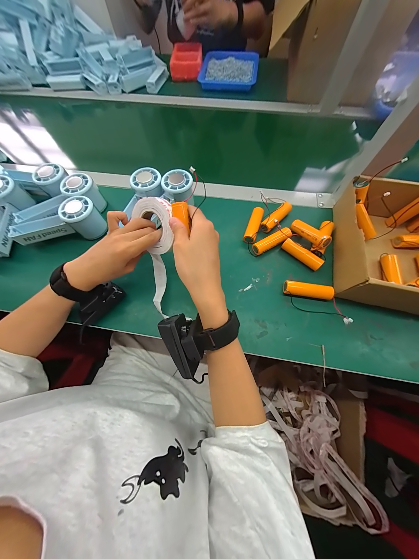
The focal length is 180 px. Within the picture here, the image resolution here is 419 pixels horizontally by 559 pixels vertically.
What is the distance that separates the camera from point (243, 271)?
32.0 cm

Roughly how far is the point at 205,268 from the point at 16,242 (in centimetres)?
38.2

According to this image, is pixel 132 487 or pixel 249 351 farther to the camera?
pixel 249 351

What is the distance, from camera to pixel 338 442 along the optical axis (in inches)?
22.45

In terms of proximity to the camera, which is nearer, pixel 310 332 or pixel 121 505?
pixel 121 505

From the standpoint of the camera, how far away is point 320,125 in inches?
23.25

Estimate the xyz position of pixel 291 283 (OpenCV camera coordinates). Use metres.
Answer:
(0.131, 0.006, 0.288)

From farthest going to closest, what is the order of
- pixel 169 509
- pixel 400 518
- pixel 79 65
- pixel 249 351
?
1. pixel 400 518
2. pixel 79 65
3. pixel 249 351
4. pixel 169 509

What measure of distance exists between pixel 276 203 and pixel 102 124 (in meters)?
0.821

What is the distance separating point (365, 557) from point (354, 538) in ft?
0.173

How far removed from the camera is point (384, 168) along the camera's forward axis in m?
0.281

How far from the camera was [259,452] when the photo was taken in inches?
7.35

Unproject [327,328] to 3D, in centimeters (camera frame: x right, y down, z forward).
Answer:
(18.3, 7.6, 28.0)

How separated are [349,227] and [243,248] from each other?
167mm

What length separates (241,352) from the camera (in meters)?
0.211

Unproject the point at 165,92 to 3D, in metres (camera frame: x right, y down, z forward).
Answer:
(-0.139, -0.589, 0.566)

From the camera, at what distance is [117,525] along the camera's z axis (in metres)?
0.131

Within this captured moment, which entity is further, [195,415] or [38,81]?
[38,81]

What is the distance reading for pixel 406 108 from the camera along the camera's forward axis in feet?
0.758

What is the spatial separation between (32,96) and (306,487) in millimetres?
1462

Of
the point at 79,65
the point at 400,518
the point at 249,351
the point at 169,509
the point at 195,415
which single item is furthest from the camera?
the point at 400,518

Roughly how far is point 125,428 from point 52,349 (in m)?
0.807

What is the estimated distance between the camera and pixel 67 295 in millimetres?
250
